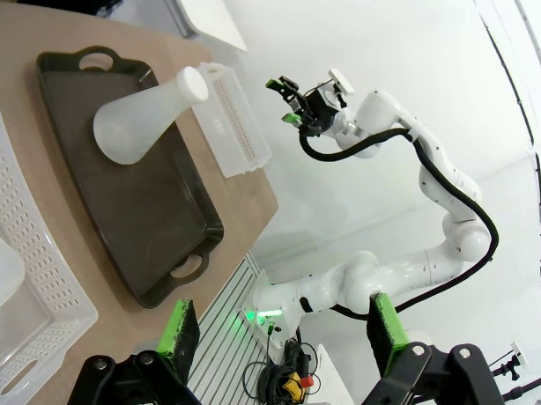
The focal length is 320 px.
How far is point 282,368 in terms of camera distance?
3.130ft

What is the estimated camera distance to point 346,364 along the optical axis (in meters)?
1.997

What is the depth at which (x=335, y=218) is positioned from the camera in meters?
1.873

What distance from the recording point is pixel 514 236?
5.115 feet

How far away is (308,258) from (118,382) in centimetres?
195.7

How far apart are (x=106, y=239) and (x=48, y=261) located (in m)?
0.132

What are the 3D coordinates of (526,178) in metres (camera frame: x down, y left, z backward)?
(-0.151, -1.522, -1.473)

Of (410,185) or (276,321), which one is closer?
(276,321)

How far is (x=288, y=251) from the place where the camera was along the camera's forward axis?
6.616ft

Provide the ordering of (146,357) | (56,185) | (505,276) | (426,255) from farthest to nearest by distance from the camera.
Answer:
(505,276) → (426,255) → (56,185) → (146,357)

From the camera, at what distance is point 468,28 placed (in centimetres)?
130.4

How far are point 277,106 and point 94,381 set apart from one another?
167.8 cm

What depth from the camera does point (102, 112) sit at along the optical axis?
411 mm

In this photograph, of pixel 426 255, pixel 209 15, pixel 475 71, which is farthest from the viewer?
pixel 475 71

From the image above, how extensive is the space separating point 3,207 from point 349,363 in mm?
2229

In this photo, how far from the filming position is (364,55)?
146.3 centimetres

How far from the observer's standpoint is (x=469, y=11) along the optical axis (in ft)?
4.159

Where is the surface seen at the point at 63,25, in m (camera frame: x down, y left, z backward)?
(-0.305, 0.353, -0.407)

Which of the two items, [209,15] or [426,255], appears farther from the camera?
[209,15]

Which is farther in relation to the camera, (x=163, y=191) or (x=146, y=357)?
(x=163, y=191)

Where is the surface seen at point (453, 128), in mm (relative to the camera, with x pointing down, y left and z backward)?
(-404, -994, -1521)

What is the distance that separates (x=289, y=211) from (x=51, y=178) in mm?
1625

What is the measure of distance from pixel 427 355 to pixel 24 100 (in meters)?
0.474
